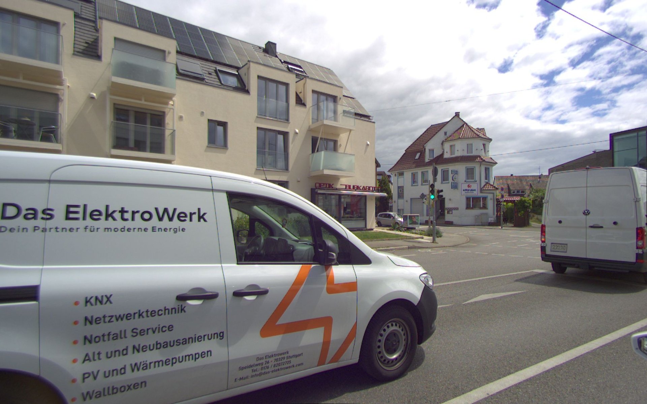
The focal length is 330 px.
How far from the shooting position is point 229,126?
17175mm

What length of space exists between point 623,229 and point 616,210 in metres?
0.38

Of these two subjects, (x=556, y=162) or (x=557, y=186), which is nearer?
(x=557, y=186)

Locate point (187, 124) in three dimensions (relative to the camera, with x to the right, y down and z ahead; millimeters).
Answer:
(-6637, -3707, 15957)

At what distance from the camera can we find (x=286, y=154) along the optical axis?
63.3 ft

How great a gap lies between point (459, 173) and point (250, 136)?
3016 centimetres

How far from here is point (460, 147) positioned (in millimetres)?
40601

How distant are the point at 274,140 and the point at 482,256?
12215mm

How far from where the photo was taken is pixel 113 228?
195cm

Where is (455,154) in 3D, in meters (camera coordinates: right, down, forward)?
(15.88, -5.93, 40.75)

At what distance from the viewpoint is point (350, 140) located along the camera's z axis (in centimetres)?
2202

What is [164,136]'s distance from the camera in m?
15.4

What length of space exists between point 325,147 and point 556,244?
15.0m

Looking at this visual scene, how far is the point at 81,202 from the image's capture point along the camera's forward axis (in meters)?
1.90

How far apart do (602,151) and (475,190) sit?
45.0 feet

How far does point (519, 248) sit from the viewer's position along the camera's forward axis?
1478 cm

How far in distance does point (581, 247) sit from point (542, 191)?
1470mm

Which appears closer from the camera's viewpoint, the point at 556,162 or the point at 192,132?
the point at 192,132

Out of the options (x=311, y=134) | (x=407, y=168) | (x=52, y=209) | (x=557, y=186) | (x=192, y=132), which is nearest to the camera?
(x=52, y=209)

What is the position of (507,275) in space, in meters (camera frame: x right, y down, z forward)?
(4.47, 1.67, 8.14)

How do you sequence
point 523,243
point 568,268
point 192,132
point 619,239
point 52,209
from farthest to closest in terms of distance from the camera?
point 523,243, point 192,132, point 568,268, point 619,239, point 52,209

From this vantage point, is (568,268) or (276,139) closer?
(568,268)

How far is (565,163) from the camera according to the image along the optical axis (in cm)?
4277
